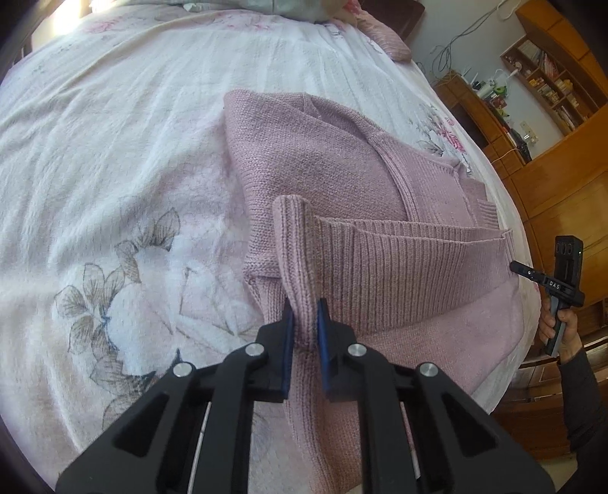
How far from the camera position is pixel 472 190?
1.047 ft

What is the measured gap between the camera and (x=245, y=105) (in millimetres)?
156

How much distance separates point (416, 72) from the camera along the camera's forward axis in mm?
821

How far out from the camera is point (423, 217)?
210mm

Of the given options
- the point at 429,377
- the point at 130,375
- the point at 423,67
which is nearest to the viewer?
the point at 429,377

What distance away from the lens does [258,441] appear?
96 mm

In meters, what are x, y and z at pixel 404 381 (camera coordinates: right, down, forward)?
(0.033, 0.044, 0.064)

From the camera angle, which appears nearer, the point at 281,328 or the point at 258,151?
the point at 281,328

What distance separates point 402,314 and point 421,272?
0.128 feet

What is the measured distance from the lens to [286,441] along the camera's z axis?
0.100m

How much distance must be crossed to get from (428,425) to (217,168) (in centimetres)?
17.3

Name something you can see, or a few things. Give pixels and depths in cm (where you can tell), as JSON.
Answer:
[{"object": "pink knit sweater", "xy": [326, 167], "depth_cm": 17.2}, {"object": "wooden bookshelf", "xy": [546, 87]}, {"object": "white floral bedspread", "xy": [114, 152]}]

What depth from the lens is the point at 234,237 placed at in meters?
0.135

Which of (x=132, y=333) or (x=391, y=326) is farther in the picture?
(x=391, y=326)

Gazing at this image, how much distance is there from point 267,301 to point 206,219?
0.061 meters

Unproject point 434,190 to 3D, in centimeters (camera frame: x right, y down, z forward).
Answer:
(15.3, -7.1, 24.3)

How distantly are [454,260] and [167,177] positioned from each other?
25.2cm

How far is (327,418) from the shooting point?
0.111 metres
